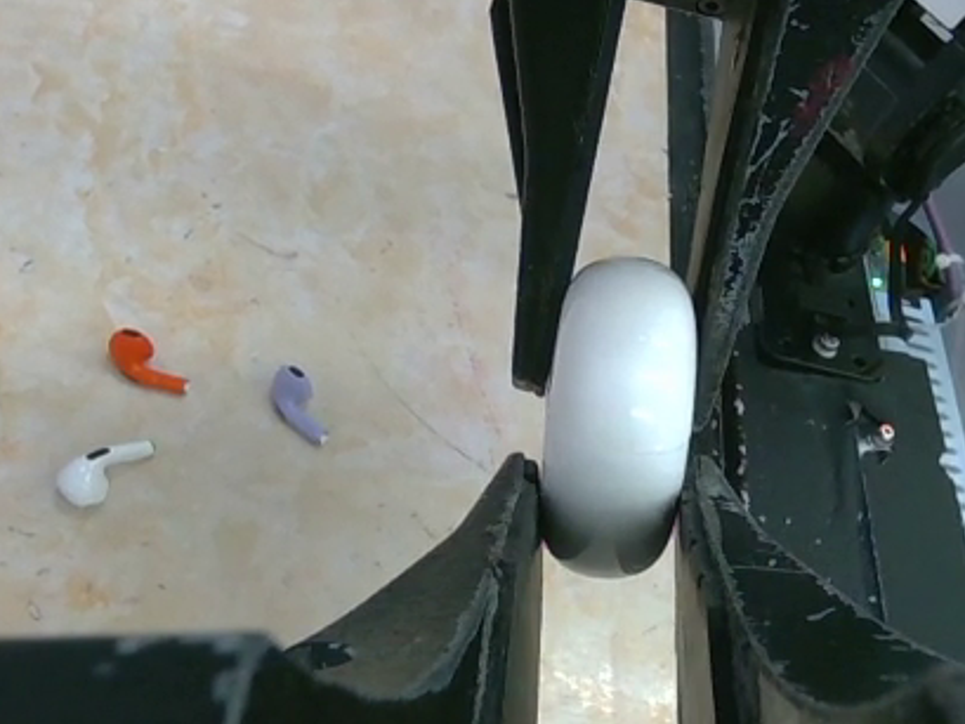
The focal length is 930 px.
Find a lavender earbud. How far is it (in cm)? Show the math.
Pixel: (291, 385)
Edges: (283, 367), (307, 440)
Size in pixels = √((307 - 283)² + (440 - 367)²) = 77 px
True size ≈ 3.0 cm
Depth = focal length · true size / size in pixels = 930 · 3.0 / 77 = 36.2 cm
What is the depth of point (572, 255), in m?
0.14
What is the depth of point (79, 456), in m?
0.31
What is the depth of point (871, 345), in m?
0.48
